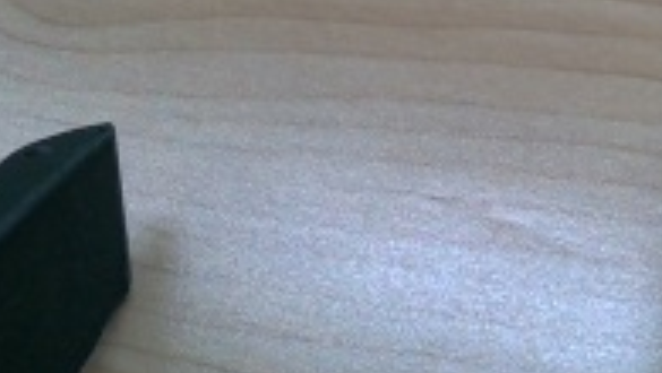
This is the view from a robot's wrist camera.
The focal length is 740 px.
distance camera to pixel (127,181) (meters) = 0.110
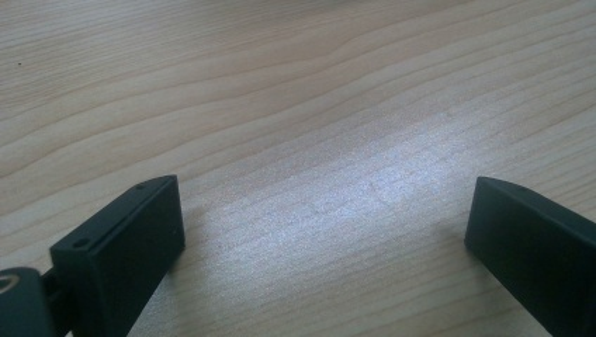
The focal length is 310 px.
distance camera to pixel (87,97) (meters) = 0.125
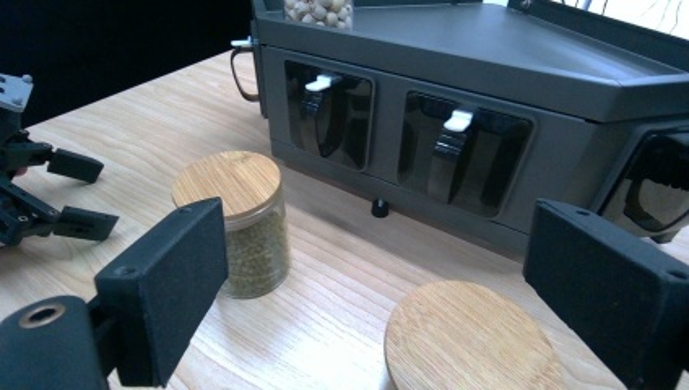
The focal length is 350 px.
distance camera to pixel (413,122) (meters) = 0.248
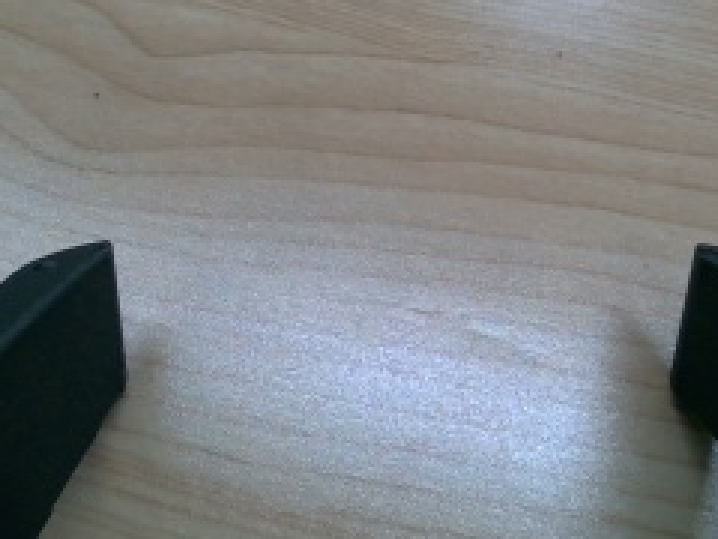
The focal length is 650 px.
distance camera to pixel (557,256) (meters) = 0.112
